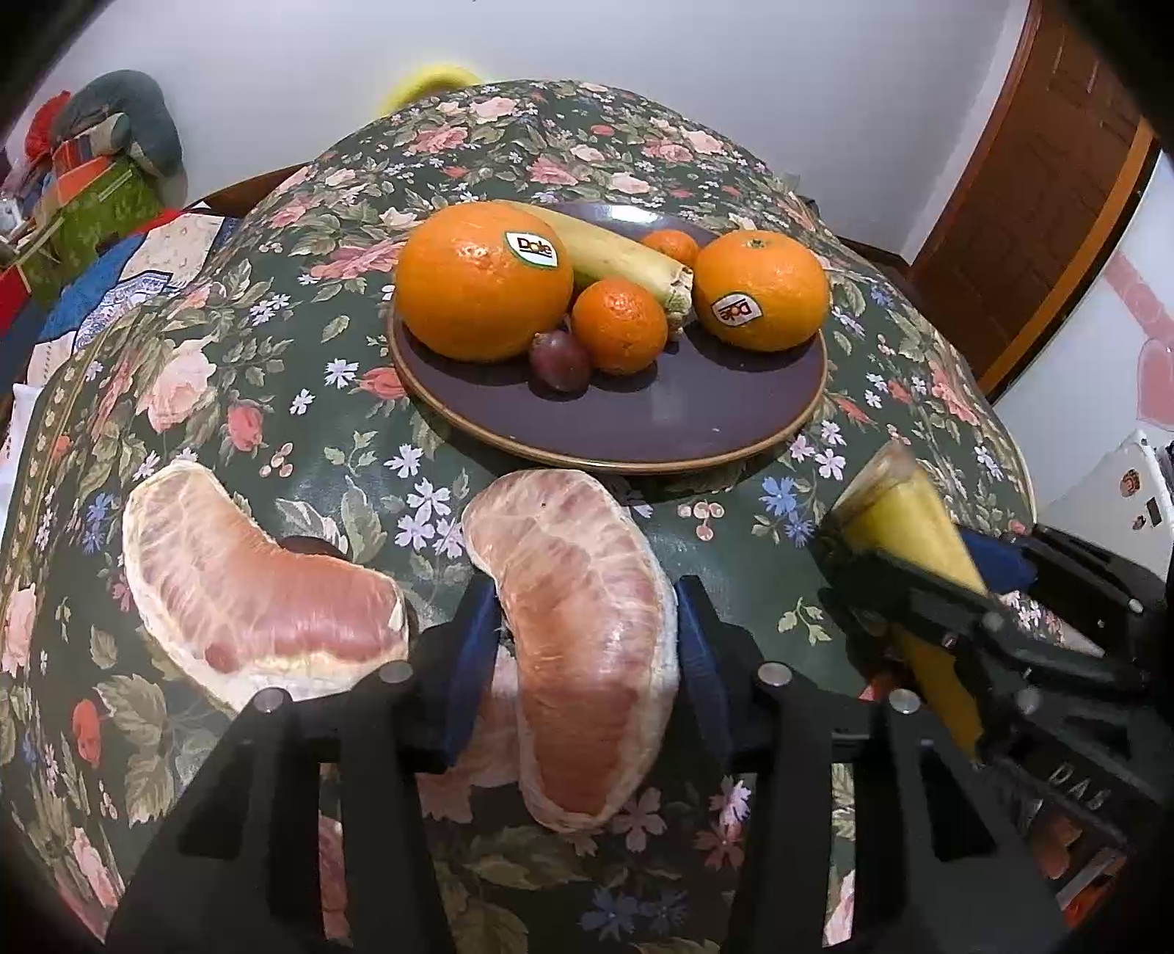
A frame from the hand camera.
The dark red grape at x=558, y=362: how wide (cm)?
2.1 cm

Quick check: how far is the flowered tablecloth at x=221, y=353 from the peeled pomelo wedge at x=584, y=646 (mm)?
191 mm

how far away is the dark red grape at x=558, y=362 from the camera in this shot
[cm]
15.3 cm

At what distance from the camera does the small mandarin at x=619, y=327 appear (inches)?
6.0 in

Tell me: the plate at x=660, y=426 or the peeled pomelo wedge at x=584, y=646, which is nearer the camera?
the peeled pomelo wedge

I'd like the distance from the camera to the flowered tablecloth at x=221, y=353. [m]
0.144 m

